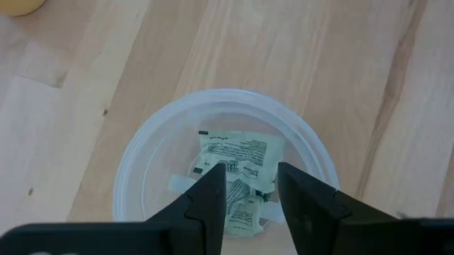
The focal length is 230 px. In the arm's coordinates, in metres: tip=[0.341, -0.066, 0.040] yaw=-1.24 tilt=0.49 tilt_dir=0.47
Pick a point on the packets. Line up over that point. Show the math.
Packets: pixel (237, 166)
Spot straight below the gripper: (249, 168)
Error right in the picture ≈ -0.007 m
Error up in the picture ≈ 0.001 m
Picture right, in the arm's axes = (cos(yaw), sin(yaw)) = (cos(-1.24), sin(-1.24)) = (0.325, -0.946)
Picture up, in the arm's axes = (-sin(yaw), cos(yaw)) = (0.946, 0.325)
Move = error right × picture right + error up × picture up = -0.007 × (0.325, -0.946) + 0.001 × (0.946, 0.325) = (-0.001, 0.007) m
Target = tip + move = (0.341, -0.066) + (-0.001, 0.007) = (0.340, -0.059) m
Length of the move = √((-0.001)² + 0.007²) = 0.007 m
Already lined up (within 0.02 m)? 0.007 < 0.02, so yes
